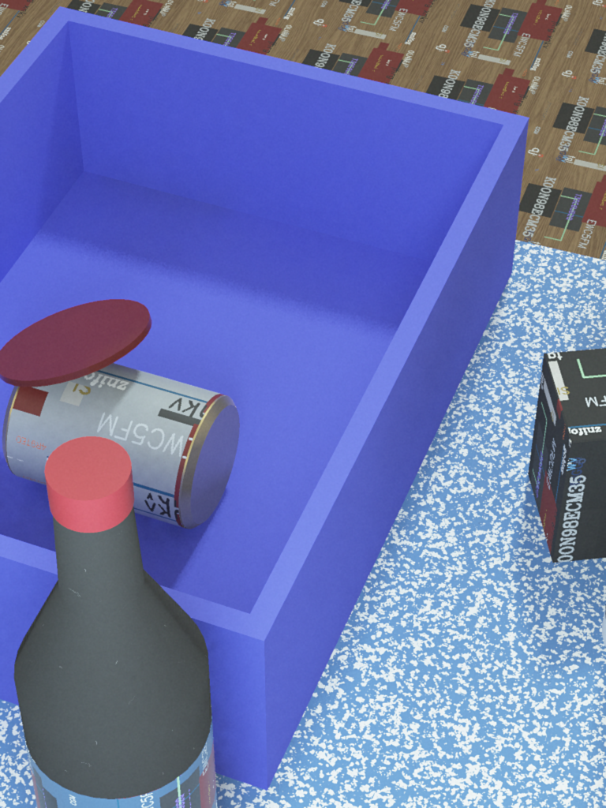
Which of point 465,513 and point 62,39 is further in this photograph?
point 62,39

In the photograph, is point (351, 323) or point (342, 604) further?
point (351, 323)

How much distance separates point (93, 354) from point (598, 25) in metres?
1.837

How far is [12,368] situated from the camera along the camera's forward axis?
0.998 m

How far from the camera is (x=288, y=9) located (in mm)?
2695

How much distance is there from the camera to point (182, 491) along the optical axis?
3.210ft

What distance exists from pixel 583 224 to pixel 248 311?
1.297 meters

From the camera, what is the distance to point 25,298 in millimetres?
1152

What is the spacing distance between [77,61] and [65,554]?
0.569 meters

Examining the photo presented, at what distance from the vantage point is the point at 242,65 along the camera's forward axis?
44.30 inches

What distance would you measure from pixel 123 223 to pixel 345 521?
1.171 feet

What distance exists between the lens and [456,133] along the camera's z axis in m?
1.100

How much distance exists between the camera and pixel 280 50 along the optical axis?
8.618 feet

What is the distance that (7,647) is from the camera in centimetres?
91.5

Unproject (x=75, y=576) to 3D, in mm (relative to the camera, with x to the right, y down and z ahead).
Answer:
(-82, 62, 678)

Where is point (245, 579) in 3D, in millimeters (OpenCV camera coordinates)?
(-30, 93, 1002)

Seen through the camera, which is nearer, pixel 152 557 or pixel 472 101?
pixel 152 557

